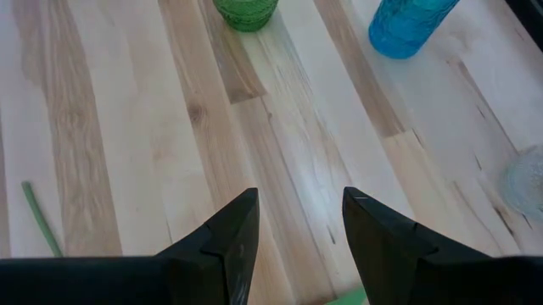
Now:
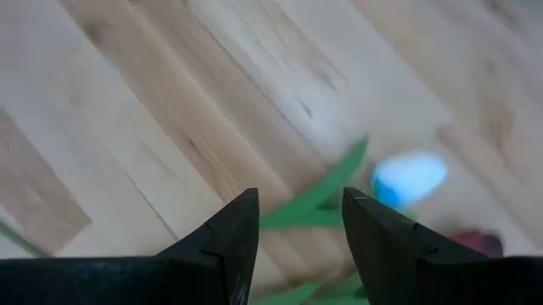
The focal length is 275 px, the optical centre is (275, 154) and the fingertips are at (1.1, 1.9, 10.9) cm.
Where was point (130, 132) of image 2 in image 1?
[186, 198]
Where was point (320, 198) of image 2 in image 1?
out of view
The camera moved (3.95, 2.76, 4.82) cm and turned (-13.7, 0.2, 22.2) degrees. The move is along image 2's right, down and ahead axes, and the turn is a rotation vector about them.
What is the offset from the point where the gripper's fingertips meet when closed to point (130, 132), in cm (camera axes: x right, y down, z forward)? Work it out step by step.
Same point in image 1: (186, 198)
Lens distortion: small
With the camera's turn undone = (186, 198) rotated by (13.7, -0.2, -22.2) degrees = (197, 163)
Disparity in x = 197 - 130 = 67 px
Pixels from centre = 197 - 275 = -78 px
Depth = (focal length × move right - pixels from centre × move ahead) / disparity = (275 × 3.95 - (-78) × 4.82) / 67 = (1086.25 - (-375.96)) / 67 = 1462.21 / 67 = 21.8 cm
Right of the camera ≈ -11.6 cm
Down from the camera ≈ -1.8 cm
Offset = (right, down, depth) - fingertips = (-11.6, -1.8, 21.8) - (1.1, 1.9, 10.9) = (-12.7, -3.7, 10.9) cm
Between the fingers? no
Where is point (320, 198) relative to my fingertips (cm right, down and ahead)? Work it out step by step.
Same point in image 1: out of view, so can't triangulate
Depth by eye ≈ 19.3 cm
Right of the camera = (x - centre x) × depth / focal length = (320 - 275) × 19.3 / 275 = 3.2 cm
Down from the camera = (y - centre y) × depth / focal length = (198 - 154) × 19.3 / 275 = 3.1 cm
Offset = (right, down, depth) - fingertips = (3.2, 3.1, 19.3) - (1.1, 1.9, 10.9) = (2.1, 1.2, 8.4) cm
Between the fingers? no
